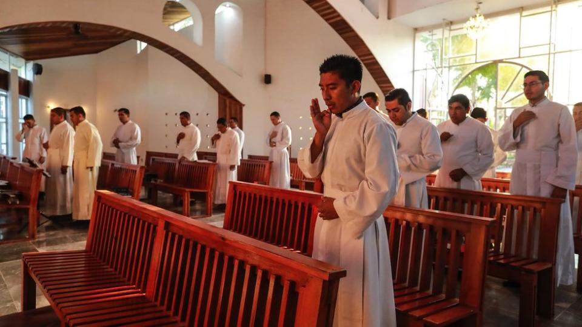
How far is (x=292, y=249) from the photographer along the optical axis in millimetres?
2867

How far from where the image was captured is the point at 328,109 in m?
2.04

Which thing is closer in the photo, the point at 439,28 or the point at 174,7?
the point at 439,28

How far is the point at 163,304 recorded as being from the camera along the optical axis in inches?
82.3

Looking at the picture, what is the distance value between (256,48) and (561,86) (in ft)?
23.8

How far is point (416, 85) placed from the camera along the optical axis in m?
9.59

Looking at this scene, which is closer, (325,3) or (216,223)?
(216,223)

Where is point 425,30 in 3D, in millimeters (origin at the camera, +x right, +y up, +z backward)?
(2910, 2884, -9391)

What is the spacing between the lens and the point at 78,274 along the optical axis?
2.54 m

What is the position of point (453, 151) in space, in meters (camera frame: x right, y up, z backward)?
(1.50, 0.11, -3.98)

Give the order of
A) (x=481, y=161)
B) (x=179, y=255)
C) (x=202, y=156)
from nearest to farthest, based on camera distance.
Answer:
(x=179, y=255) < (x=481, y=161) < (x=202, y=156)

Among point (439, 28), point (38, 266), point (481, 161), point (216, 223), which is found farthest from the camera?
point (439, 28)

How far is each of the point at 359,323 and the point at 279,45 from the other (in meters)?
10.5

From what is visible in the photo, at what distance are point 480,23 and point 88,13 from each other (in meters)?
6.82

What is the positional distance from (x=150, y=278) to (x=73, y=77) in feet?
47.2

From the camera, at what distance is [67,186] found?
22.0ft

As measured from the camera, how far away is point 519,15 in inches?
319

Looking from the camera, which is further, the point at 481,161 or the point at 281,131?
the point at 281,131

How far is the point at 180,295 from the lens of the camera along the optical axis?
2.03m

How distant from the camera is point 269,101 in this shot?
11844 mm

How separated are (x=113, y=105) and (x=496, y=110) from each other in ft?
37.1

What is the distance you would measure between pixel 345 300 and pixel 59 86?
1513 cm

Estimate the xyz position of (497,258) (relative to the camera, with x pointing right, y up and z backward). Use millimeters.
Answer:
(1426, -660, -2994)
